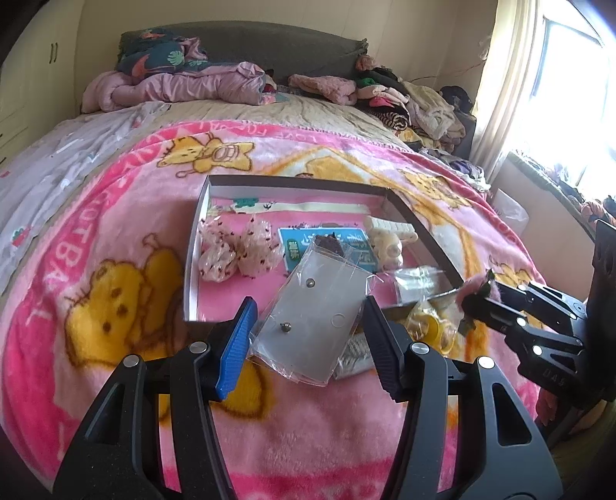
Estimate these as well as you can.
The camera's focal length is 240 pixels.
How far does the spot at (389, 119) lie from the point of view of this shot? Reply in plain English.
I'd say 1383 millimetres.
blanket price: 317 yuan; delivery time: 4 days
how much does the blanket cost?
the blanket costs 317 yuan.
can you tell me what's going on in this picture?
black robot grippers, one with blue tips, are working over a bed with a pink cartoon blanket, where a clear plastic packet is held above an open box of small items, with clothes piled up near the window.
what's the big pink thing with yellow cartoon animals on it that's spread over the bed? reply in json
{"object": "blanket"}
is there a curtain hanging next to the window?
yes, a light curtain hangs beside the window.
